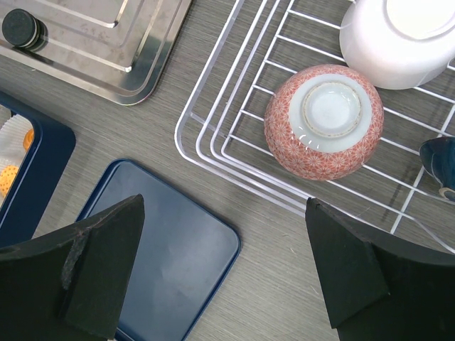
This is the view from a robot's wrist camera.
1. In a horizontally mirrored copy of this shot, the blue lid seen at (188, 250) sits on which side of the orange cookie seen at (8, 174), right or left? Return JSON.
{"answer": "left"}
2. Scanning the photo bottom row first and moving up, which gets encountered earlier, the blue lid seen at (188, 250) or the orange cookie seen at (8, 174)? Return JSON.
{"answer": "the blue lid"}
